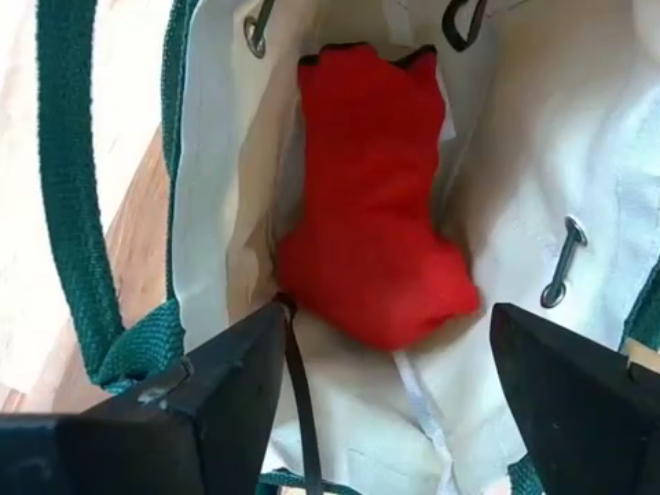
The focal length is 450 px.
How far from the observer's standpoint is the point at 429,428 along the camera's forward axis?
0.16m

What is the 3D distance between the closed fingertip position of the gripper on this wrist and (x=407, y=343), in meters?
0.09

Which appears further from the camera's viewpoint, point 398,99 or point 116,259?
point 116,259

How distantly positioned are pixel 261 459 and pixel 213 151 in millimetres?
67

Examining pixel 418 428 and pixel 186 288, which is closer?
pixel 186 288

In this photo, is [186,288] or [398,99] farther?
[398,99]

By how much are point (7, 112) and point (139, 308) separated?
4.68 inches

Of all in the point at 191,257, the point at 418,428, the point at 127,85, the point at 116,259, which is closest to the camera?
the point at 191,257

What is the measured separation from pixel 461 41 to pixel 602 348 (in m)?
0.18

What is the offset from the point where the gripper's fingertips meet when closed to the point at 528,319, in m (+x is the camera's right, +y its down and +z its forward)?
(0.027, -0.005, -0.018)

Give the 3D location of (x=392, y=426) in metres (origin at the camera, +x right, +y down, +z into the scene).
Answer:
(0.022, 0.064, 0.157)

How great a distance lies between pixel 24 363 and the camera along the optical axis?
0.893 ft

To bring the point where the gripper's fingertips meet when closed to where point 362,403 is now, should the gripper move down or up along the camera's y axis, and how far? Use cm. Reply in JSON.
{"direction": "down", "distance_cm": 3.7}

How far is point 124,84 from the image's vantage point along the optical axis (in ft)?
0.72

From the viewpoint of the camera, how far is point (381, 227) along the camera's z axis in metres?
0.19

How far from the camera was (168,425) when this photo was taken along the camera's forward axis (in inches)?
2.10

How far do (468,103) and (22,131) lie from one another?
0.22m

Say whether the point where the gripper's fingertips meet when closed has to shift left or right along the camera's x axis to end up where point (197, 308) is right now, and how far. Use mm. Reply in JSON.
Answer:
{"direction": "left", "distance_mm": 47}

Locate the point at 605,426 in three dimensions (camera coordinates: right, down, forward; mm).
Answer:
(41, 27, 63)

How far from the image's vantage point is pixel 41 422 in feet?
0.12

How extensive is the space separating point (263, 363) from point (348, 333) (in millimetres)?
120

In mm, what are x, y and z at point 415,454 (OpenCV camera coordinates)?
(30, 72, 152)

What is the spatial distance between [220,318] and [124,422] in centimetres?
7.7

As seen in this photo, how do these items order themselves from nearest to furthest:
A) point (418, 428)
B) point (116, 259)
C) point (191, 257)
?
point (191, 257), point (418, 428), point (116, 259)

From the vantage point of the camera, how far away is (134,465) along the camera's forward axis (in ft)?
0.15

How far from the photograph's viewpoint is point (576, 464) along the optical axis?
0.07 metres

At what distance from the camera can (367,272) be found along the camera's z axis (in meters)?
0.19
